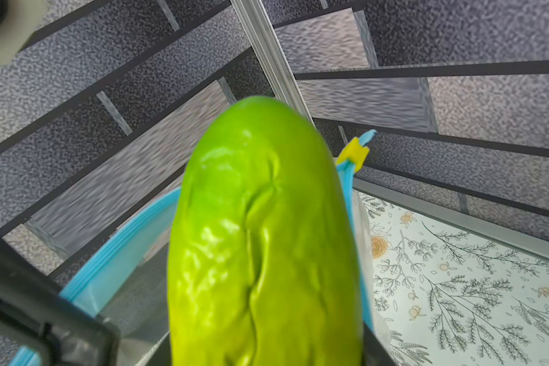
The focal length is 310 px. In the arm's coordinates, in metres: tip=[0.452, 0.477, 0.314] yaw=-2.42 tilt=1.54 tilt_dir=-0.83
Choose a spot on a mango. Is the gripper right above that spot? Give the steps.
Mango: at (264, 262)
Where the gripper would land: (266, 334)
Error right in the picture ~ 0.017 m
Error up in the picture ~ -0.011 m (as if seen from straight overhead; perspective puts the point's pixel above the landing spot)
Picture right, in the arm's axes = (cos(yaw), sin(yaw)) = (cos(-2.42), sin(-2.42)) = (-0.751, -0.661)
Picture up, in the arm's axes = (-sin(yaw), cos(yaw)) = (0.661, -0.751)
Move = error right * picture right + error up * picture up = 0.017 * (-0.751, -0.661) + (-0.011) * (0.661, -0.751) = (-0.020, -0.003) m
New position = tip + move = (0.452, 0.477) + (-0.020, -0.003) = (0.432, 0.474) m
Distance to move = sqrt((-0.020)**2 + (-0.003)**2) = 0.02022 m
Lined up (within 0.02 m)? 0.02022 >= 0.02, so no
